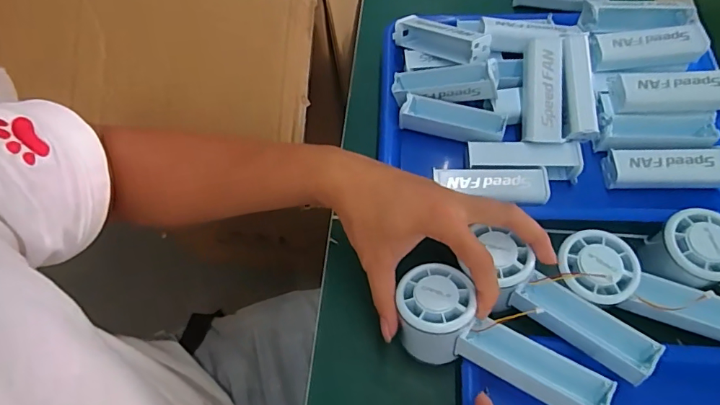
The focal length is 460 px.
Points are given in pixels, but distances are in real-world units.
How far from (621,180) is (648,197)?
0.037 meters

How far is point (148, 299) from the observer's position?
1247 mm

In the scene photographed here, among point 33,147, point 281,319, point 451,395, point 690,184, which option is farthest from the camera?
point 281,319

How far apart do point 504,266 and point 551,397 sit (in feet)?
0.299

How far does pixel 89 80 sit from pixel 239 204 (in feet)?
0.691

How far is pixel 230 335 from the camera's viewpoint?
0.534 m

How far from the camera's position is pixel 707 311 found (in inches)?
13.79

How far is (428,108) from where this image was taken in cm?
45.7

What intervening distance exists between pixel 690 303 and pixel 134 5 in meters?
0.540

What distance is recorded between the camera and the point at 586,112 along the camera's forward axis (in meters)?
0.415

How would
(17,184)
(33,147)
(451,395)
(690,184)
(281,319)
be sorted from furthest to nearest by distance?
1. (281,319)
2. (690,184)
3. (451,395)
4. (33,147)
5. (17,184)

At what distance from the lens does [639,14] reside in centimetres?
48.0

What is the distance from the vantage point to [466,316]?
0.316m

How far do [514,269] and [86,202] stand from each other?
30.2 centimetres

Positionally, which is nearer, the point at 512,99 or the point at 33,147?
the point at 33,147

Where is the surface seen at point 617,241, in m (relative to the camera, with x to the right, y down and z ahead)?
(0.196, 0.029, 0.349)

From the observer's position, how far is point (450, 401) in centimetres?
34.5

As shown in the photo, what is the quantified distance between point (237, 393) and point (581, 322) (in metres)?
0.336

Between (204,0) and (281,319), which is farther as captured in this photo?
(281,319)

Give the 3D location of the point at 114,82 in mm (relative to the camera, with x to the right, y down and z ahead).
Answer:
(-233, -114, 434)

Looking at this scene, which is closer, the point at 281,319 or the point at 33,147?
the point at 33,147

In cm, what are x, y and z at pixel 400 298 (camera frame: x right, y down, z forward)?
(2.9, 7.0, 33.0)

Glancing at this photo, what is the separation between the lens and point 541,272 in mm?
348
